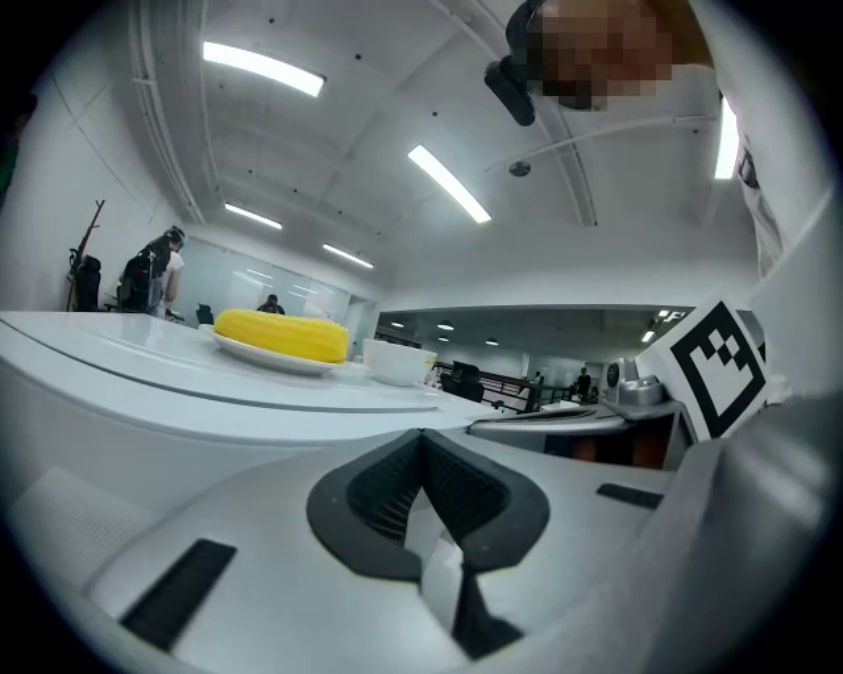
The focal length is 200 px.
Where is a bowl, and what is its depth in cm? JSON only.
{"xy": [390, 363], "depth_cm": 20.7}
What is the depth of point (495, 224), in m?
3.30
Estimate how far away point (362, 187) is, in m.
3.14
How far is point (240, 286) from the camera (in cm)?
357.5
